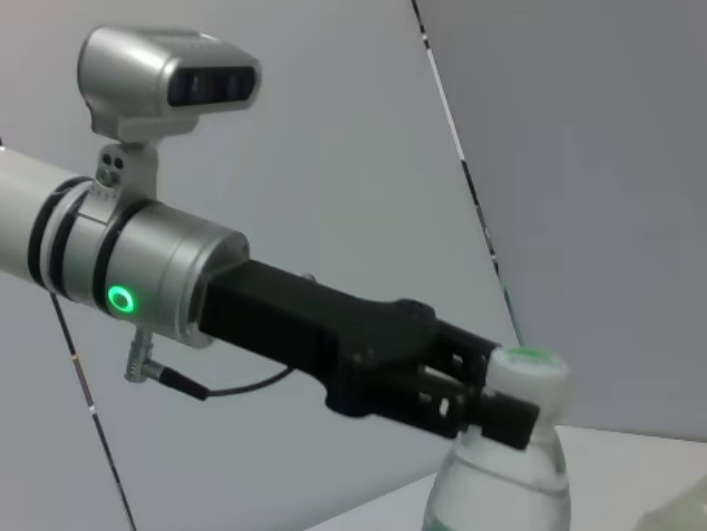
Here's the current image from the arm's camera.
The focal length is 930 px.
From the lens, the surface at (x=10, y=239) is about 43 cm away.
Seen from the camera, the surface at (x=291, y=214) lies at a depth of 87 cm.
Comparing the surface at (x=515, y=482) with the surface at (x=464, y=253), the nearer to the camera is the surface at (x=515, y=482).
Seen from the camera, the surface at (x=62, y=5) lies at a depth of 81 cm.
The 3D distance between the surface at (x=464, y=253) and the surface at (x=291, y=214) comes to 18 cm.
Of the surface at (x=475, y=25) and the surface at (x=464, y=480), the lower depth value goes to the surface at (x=464, y=480).
